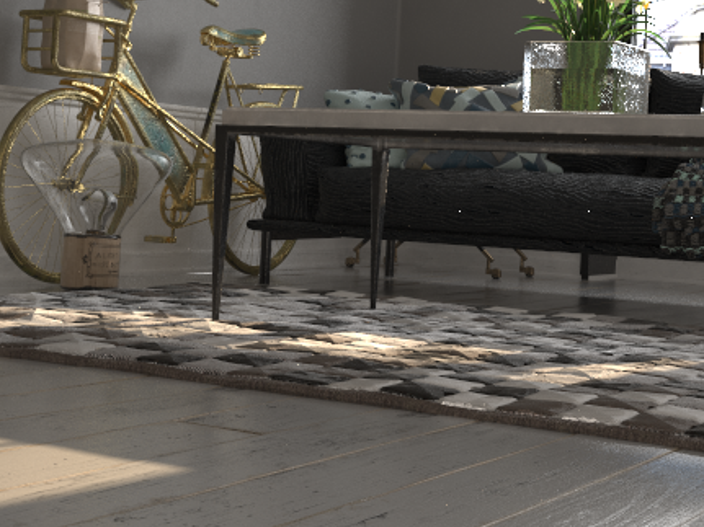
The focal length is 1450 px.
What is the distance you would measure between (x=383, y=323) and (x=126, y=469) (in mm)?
1789

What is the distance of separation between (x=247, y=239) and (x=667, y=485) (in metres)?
3.90

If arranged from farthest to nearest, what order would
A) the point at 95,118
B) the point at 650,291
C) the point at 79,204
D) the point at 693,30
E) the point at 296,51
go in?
the point at 693,30
the point at 296,51
the point at 650,291
the point at 95,118
the point at 79,204

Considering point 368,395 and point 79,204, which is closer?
point 368,395

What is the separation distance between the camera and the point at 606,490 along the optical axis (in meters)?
1.74

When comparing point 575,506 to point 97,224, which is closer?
point 575,506

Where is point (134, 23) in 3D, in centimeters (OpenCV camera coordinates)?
(-75, -82, 493)

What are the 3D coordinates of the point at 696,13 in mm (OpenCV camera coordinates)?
(9054, -6529, 37206)

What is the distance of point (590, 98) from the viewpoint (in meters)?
3.10

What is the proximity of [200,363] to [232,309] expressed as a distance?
109cm

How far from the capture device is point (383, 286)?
5.02 metres

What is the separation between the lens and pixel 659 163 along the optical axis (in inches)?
183

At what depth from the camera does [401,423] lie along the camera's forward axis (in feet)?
7.05

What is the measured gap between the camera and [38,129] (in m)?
4.58

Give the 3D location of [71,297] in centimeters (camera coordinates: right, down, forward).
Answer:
(-73, 9, 383)

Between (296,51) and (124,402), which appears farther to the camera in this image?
(296,51)

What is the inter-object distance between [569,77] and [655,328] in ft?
2.69

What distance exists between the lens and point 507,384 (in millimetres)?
2458

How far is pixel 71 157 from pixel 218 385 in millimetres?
1724

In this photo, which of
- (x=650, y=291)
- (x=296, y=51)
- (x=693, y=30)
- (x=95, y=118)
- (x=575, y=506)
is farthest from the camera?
(x=693, y=30)

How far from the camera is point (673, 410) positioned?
2.23 metres

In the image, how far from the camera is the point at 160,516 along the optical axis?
151cm

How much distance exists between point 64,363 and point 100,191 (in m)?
1.50
